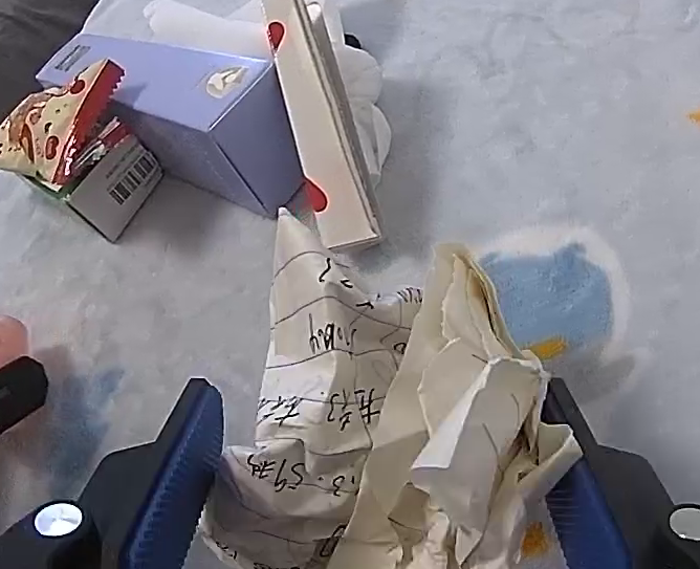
**Question:** Determine whether point 48,388 is positioned farther from the camera than point 71,220.
**Answer:** no

**Question:** Would point 541,68 be more than 10 centimetres from the camera in this shot?
**Answer:** yes

**Question:** Give me the depth of point 641,102.
**Answer:** around 17.9 centimetres

**Question:** If I'm looking through this camera, how far away is point 546,248?
**Answer:** around 16.9 centimetres

**Question:** farther from camera: point 33,263 than point 527,144?
**Answer:** yes

**Question:** From point 71,220, how far is point 641,102?
**Answer:** around 23.5 centimetres

